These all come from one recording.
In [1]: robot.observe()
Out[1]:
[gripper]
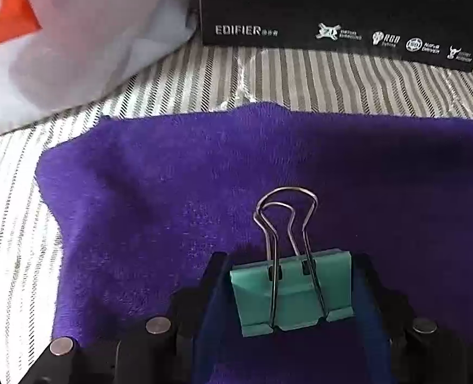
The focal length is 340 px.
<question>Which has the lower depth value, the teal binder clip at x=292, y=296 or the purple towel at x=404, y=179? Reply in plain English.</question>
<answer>The teal binder clip sits closer.</answer>
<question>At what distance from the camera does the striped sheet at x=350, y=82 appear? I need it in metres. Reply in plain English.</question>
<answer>Estimated at 0.195 meters.</answer>
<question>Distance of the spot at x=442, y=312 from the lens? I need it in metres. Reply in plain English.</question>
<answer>It's 0.124 meters away.</answer>
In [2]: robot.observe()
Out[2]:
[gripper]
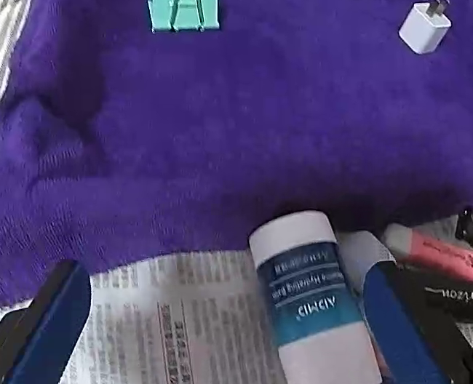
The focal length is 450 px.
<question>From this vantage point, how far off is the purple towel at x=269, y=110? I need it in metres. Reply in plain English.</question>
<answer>Around 0.243 meters.</answer>
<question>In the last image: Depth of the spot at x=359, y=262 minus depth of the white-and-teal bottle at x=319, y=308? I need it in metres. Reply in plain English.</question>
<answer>I'd say 0.027 meters.</answer>
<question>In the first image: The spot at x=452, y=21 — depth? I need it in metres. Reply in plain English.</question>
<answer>The camera is 0.166 meters from the spot at x=452, y=21.</answer>
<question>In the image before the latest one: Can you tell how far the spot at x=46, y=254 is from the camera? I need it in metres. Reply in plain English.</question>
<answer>The spot at x=46, y=254 sits about 0.146 meters away.</answer>
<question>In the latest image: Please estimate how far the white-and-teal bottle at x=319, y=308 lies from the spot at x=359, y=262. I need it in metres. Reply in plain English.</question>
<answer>About 0.038 meters, straight-line.</answer>
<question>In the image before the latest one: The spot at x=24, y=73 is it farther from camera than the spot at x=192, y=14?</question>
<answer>No.</answer>
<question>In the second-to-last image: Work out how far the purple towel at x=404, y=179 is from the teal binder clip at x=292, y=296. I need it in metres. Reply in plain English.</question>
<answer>Somewhere around 0.081 meters.</answer>
